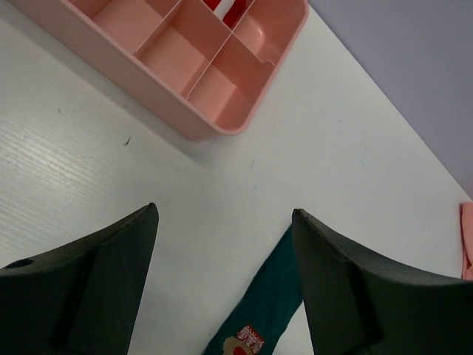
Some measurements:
In the direction the gripper is pointing, how far off is the dark green knitted sock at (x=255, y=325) (cm)?
0.7 cm.

Relative to the gripper, how far over to the left or right is the dark green knitted sock?
1: right: 3.1 cm
2: left: 3.1 cm
1

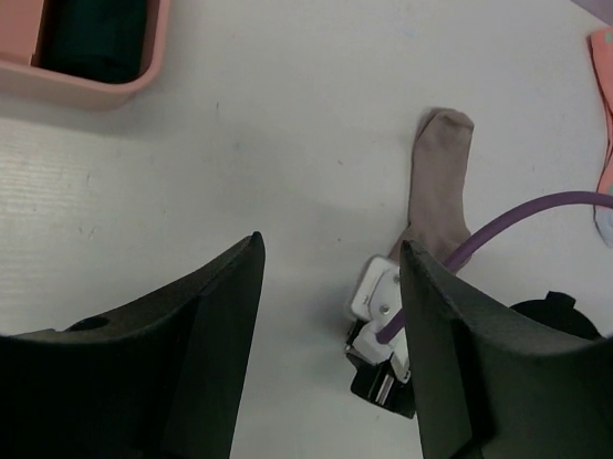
In the direction the gripper is pointing, how far off is the taupe sock?
1: 29.6 cm
2: 14.4 cm
3: 7.0 cm
4: 3.4 cm
1

Relative to the gripper, how far over to the left or right is the taupe sock?
1: left: 11.4 cm
2: right: 11.4 cm
2

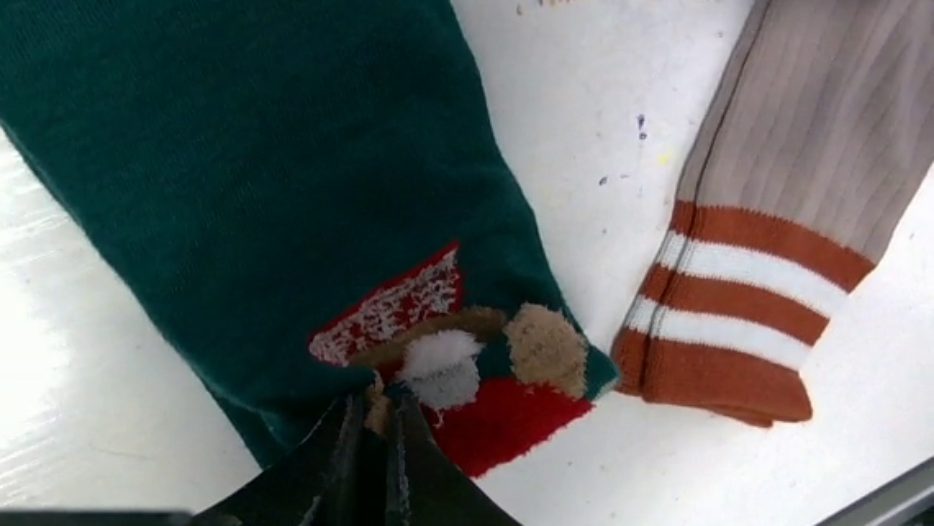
In the direction the gripper is pointing, how far off is the dark green knitted sock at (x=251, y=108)?
1: 1.2 cm
2: 2.6 cm
3: 0.6 cm
2

Relative to the gripper, how far over to the left or right is the dark green knitted sock?
1: right: 2.4 cm
2: left: 2.4 cm
2

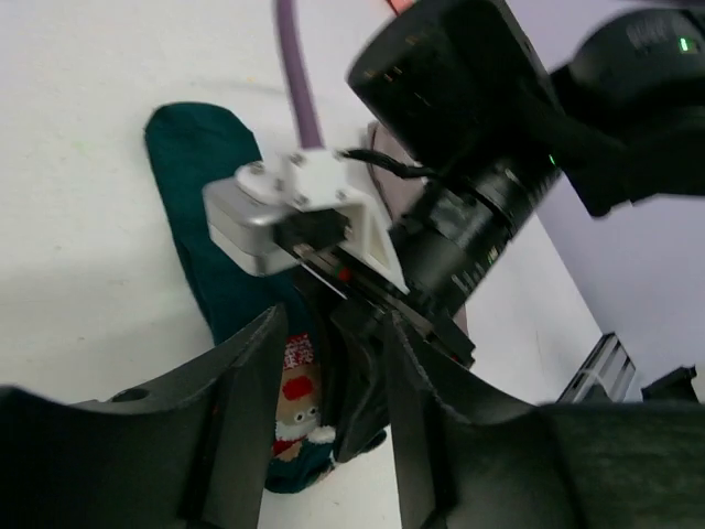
In the direction the gripper is pointing, how far off is the dark green knitted sock?
1: 8.4 cm
2: 32.4 cm
3: 4.2 cm
4: 16.4 cm
4

Relative to the gripper, how far over to the left or right is the dark green knitted sock?
1: left: 9.7 cm
2: right: 9.7 cm
1

